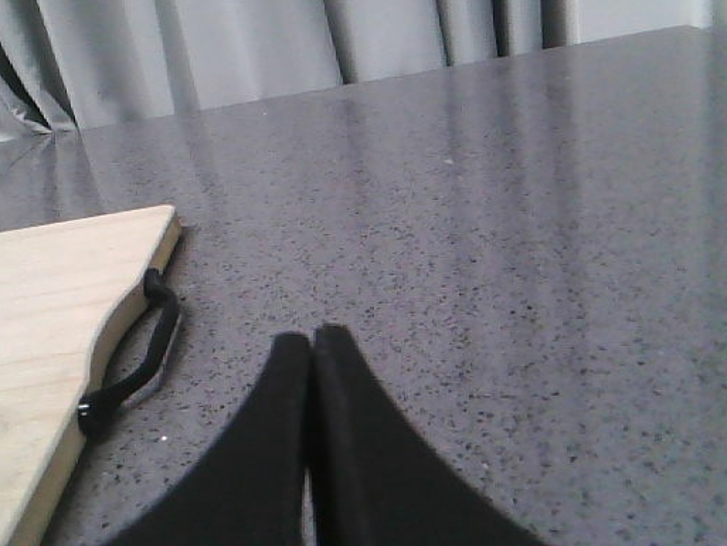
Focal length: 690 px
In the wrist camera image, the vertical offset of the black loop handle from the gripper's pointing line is 0.10 metres down.
